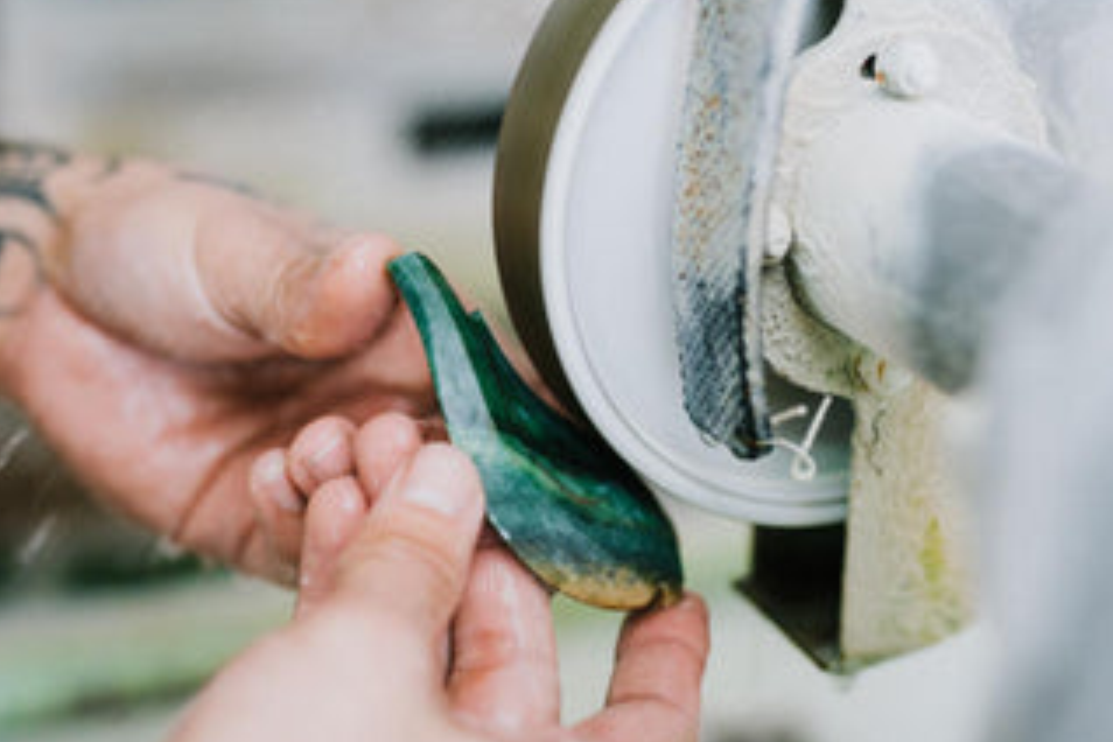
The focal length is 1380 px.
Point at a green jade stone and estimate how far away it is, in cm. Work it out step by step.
Pixel: (540, 463)
Edges: (390, 267), (649, 603)
Span in the image = √((649 - 390)² + (603 - 267)²) = 424 px
Actual span ≈ 11.7 cm
Depth = focal length · actual span / span in the image = 1380 · 11.7 / 424 = 38.1 cm
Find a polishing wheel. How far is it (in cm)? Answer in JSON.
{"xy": [628, 229], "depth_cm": 35.3}
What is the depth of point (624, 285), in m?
0.358
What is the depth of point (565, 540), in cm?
36.9
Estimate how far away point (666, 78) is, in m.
0.343
